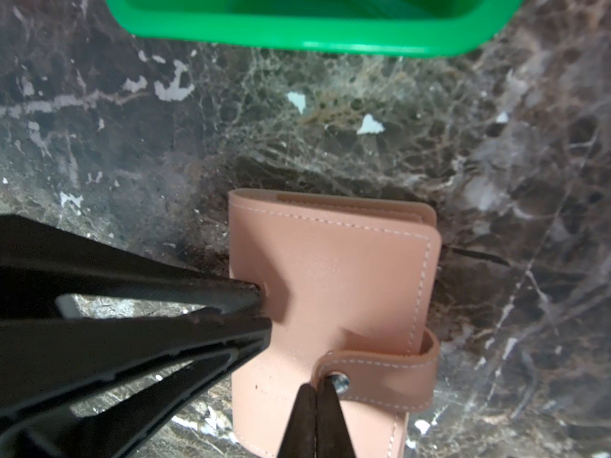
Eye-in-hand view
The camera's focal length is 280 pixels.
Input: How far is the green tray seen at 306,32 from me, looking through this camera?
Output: about 5.9 centimetres
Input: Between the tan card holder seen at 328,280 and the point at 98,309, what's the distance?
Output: about 16.0 centimetres
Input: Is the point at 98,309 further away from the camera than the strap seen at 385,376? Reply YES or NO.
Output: YES
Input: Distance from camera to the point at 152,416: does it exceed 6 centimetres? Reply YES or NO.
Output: YES
